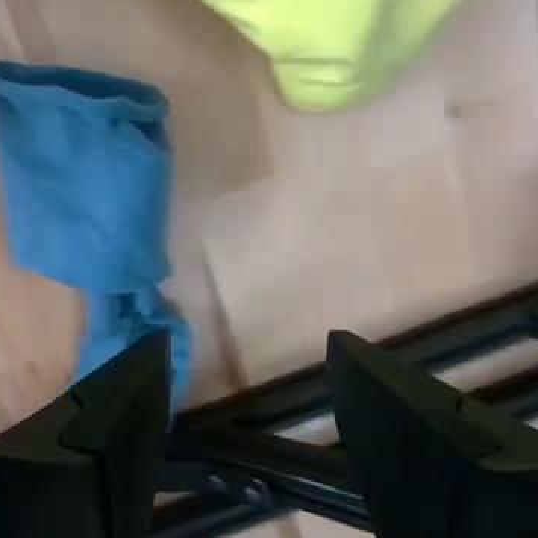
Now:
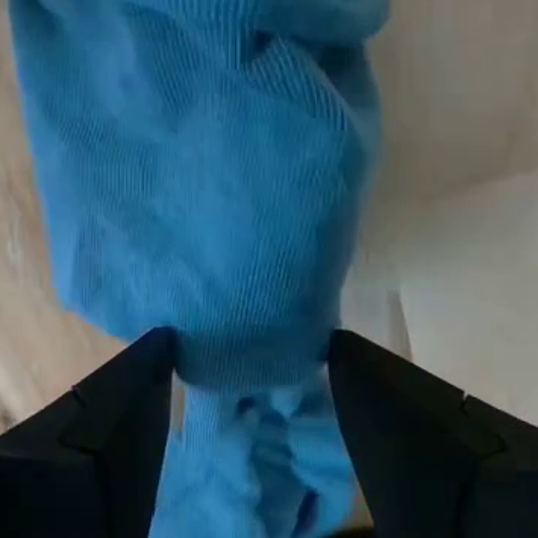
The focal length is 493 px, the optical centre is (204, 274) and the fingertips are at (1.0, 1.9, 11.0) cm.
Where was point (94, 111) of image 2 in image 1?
[38, 151]
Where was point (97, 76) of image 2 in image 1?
[39, 133]
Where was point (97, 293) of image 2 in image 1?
[36, 249]
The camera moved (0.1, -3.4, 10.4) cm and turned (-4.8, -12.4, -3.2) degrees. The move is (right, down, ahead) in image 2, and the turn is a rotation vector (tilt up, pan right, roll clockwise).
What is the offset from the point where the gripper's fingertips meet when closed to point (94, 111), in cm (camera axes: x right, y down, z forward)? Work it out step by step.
Match in image 1: (38, 151)
Lens distortion: small
With the camera's turn undone = (38, 151) rotated by (4.8, 12.4, 3.2) degrees = (156, 107)
Disparity in x = 156 − 94 = 62 px
Pixels from centre = 156 − 204 = -48 px
Depth = (focal length × move right − pixels from centre × move ahead) / disparity = (493 × 0.1 − (-48) × 10.4) / 62 = (49.3 − (-499.2)) / 62 = 548.5 / 62 = 8.8 cm
Right of the camera = (x − centre x) × depth / focal length = (94 − 204) × 8.8 / 493 = -2.0 cm
Down from the camera = (y − centre y) × depth / focal length = (111 − 274) × 8.8 / 493 = -2.9 cm
Offset = (right, down, depth) − fingertips = (-2.0, -2.9, 8.8) − (1.0, 1.9, 11.0) = (-3.0, -4.8, -2.2) cm
Between the fingers? no
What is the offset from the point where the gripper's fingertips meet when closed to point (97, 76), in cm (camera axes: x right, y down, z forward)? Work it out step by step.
Match in image 1: (39, 133)
Lens distortion: small
With the camera's turn undone = (39, 133) rotated by (4.8, 12.4, 3.2) degrees = (157, 89)
Disparity in x = 157 − 97 = 60 px
Pixels from centre = 157 − 204 = -47 px
Depth = (focal length × move right − pixels from centre × move ahead) / disparity = (493 × 0.1 − (-47) × 10.4) / 60 = (49.3 − (-488.8)) / 60 = 538.1 / 60 = 9.0 cm
Right of the camera = (x − centre x) × depth / focal length = (97 − 204) × 9.0 / 493 = -2.0 cm
Down from the camera = (y − centre y) × depth / focal length = (76 − 274) × 9.0 / 493 = -3.6 cm
Offset = (right, down, depth) − fingertips = (-2.0, -3.6, 9.0) − (1.0, 1.9, 11.0) = (-3.0, -5.5, -2.0) cm
Between the fingers? no
